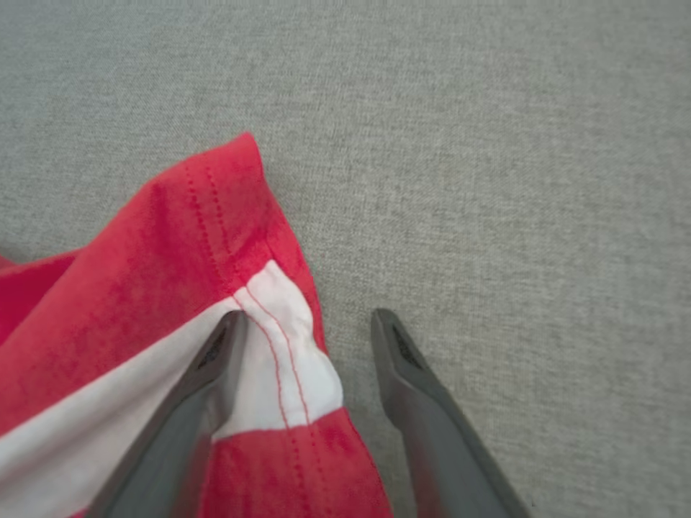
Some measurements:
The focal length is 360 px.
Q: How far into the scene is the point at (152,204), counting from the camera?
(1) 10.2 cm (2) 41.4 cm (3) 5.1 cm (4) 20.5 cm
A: 1
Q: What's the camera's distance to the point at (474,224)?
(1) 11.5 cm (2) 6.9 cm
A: 1
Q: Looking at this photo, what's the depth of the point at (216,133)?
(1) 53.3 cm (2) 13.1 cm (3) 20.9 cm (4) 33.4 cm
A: 2
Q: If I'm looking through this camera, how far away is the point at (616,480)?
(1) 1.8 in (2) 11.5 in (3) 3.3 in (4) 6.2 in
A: 3
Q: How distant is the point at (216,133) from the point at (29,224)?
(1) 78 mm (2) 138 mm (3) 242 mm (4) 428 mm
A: 1
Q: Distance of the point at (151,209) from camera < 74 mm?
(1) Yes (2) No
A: 2
